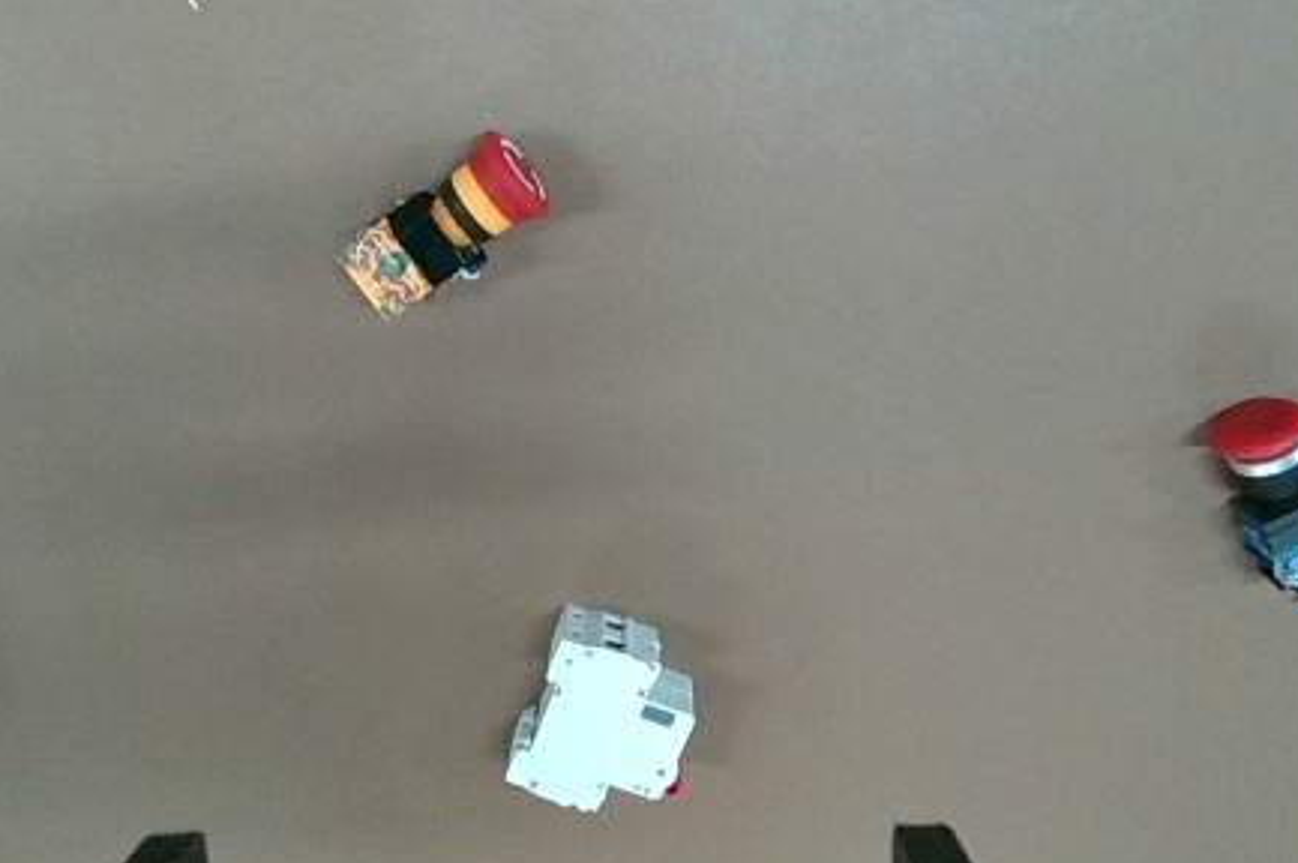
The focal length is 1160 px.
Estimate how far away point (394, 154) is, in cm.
45.3
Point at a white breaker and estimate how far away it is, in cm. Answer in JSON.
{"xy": [604, 714], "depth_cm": 48.6}
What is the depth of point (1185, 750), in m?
0.53
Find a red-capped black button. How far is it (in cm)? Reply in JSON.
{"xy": [1284, 495], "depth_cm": 45.9}
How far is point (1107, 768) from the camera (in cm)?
52.9
